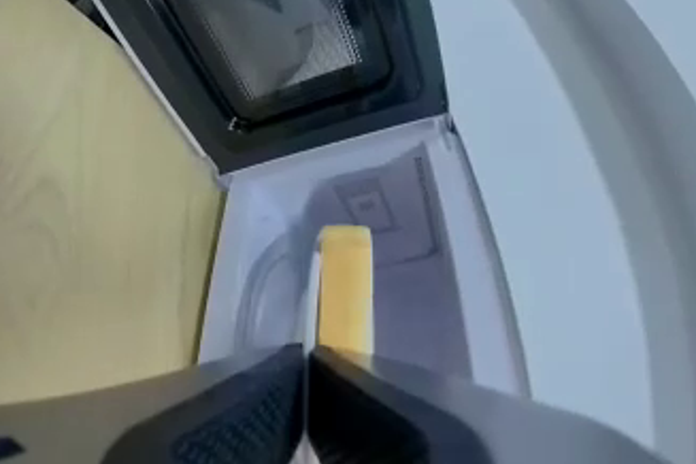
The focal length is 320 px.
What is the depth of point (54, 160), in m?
0.185
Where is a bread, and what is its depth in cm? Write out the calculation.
Pixel: (345, 277)
Edges: (318, 291), (373, 291)
Span in the image = 373 - 318 = 55 px
Physical span ~ 2.2 cm
Depth = focal length * physical span / span in the image = 320 * 2.2 / 55 = 12.8 cm
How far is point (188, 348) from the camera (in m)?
0.262
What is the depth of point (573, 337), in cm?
45.0
